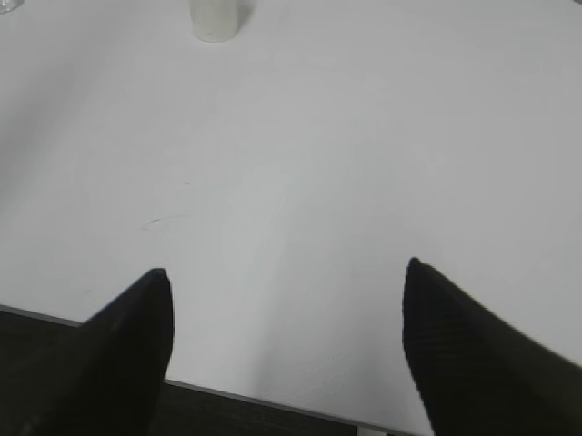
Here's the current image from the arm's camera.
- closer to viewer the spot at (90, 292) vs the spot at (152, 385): The spot at (152, 385).
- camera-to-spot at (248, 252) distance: 14.8 inches.
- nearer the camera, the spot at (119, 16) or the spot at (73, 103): The spot at (73, 103).
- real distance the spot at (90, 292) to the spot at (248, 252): 5.0 inches.
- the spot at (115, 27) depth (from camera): 21.0 inches.
